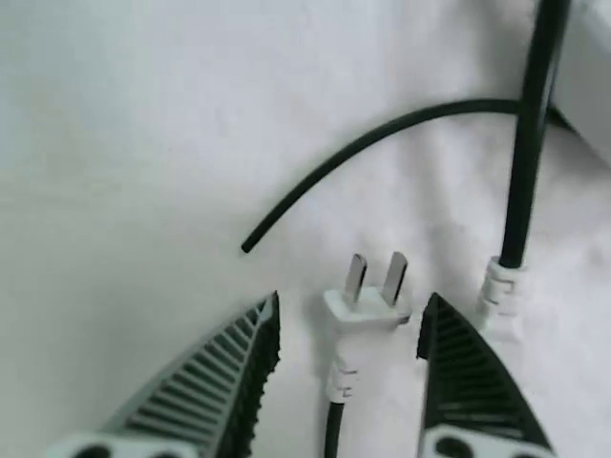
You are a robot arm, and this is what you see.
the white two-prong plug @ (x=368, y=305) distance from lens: 5 in.
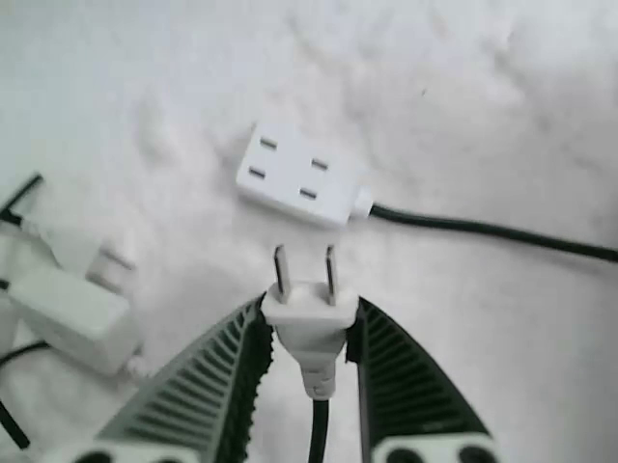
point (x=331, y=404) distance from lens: 7 in.
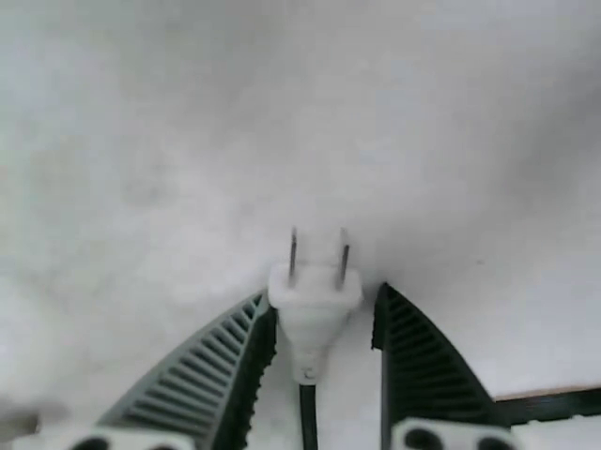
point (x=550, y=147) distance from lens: 4 in.
